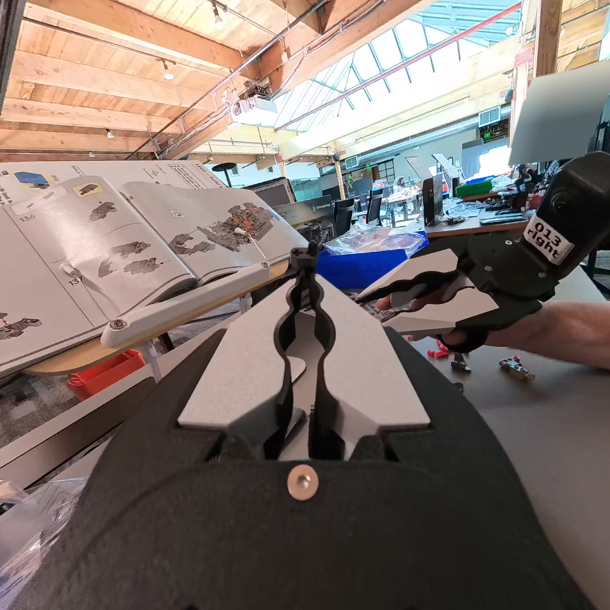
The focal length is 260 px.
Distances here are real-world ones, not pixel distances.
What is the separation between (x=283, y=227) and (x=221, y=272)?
200 mm

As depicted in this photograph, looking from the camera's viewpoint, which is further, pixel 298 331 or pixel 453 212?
pixel 453 212

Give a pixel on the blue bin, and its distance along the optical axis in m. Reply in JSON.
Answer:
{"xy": [359, 267], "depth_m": 0.680}

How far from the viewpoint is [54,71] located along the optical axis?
326.0 centimetres

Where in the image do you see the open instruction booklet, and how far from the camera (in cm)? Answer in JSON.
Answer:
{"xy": [138, 224], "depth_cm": 29.8}

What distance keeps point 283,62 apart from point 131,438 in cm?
543.5

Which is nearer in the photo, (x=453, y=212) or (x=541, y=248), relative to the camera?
(x=541, y=248)

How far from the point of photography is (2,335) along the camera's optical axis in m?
0.21

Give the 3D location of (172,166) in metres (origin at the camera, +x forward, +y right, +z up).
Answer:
(0.457, -0.237, 0.247)

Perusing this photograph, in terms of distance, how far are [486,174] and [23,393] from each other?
6.44 meters

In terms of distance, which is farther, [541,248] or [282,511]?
[541,248]

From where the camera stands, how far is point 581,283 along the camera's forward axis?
466 mm

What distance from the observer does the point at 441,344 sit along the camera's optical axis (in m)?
0.39

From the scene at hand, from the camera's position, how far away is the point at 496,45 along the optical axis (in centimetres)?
425.1

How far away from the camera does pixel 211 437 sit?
0.06 metres

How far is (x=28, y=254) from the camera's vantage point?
0.841 ft

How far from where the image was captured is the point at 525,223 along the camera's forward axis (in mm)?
1374

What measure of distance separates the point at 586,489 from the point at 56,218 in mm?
540

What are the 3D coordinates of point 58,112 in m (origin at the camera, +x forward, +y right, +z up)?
(4.172, -4.012, 3.136)
